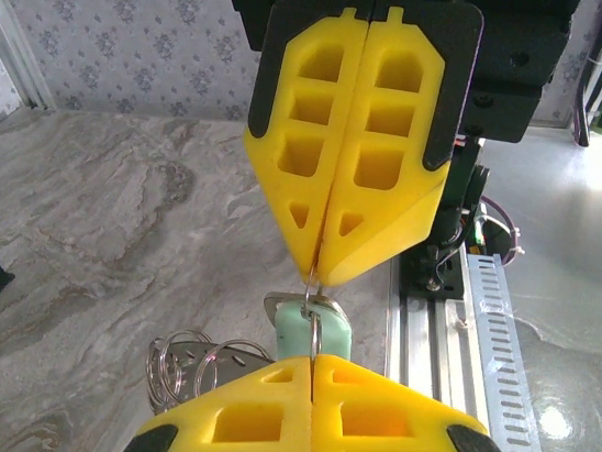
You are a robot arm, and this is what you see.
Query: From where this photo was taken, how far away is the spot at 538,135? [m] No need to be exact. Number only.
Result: 0.70
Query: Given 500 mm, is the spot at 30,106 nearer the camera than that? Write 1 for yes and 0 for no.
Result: 0
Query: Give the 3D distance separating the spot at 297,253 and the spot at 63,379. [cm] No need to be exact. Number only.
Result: 41
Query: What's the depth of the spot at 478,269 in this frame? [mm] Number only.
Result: 499
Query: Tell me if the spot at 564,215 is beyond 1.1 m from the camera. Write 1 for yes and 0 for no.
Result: 0
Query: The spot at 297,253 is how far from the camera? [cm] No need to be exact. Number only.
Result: 10
